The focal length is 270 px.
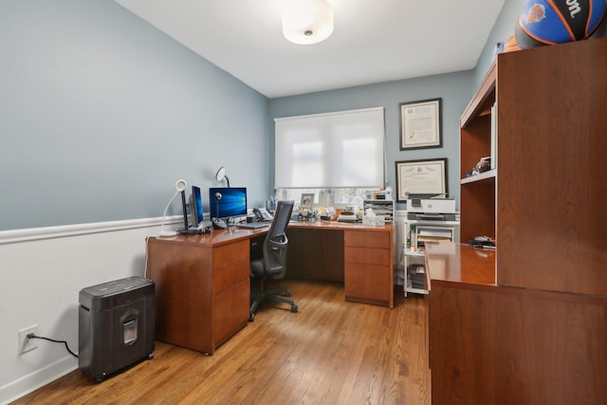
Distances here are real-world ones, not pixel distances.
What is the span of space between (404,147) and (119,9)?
2981 mm

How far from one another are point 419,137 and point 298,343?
2.62 metres

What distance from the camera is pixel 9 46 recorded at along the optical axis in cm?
147

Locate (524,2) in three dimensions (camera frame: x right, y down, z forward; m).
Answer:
(1.29, -1.17, 1.59)

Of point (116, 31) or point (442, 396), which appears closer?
point (442, 396)

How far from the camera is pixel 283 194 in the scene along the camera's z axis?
12.9ft

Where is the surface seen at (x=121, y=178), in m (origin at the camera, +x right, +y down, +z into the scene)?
(-1.35, -0.18, 2.01)

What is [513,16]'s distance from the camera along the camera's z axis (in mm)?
1780

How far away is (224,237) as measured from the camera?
6.93ft

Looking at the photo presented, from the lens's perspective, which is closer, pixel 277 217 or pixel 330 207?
pixel 277 217

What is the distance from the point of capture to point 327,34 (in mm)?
1845

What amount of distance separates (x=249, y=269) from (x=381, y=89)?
2.67 m

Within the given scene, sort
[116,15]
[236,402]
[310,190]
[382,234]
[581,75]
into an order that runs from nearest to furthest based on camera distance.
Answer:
[581,75] → [236,402] → [116,15] → [382,234] → [310,190]

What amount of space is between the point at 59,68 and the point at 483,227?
109 inches

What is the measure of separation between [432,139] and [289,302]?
2431 millimetres

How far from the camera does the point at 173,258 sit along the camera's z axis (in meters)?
2.00

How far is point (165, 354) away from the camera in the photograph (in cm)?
191

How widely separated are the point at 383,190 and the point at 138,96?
8.67 ft

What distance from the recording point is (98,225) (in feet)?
6.04

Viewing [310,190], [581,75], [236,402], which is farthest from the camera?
[310,190]

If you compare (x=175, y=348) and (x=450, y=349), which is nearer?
(x=450, y=349)

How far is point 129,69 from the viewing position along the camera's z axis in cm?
207

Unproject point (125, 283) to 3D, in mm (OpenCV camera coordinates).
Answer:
(-1184, 537, 1806)
